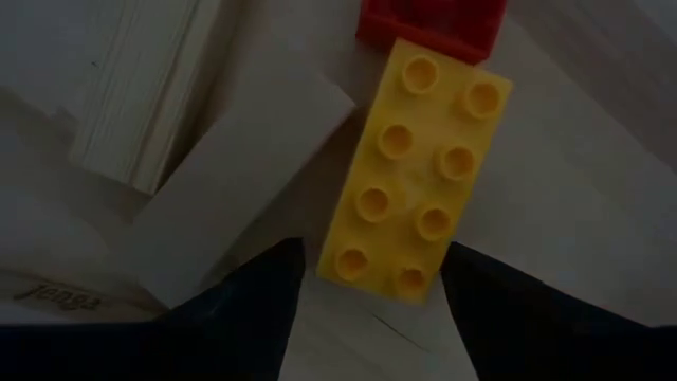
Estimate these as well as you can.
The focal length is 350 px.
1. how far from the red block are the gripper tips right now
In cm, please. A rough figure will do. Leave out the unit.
7
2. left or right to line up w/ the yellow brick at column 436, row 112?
right
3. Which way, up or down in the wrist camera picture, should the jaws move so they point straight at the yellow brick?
up
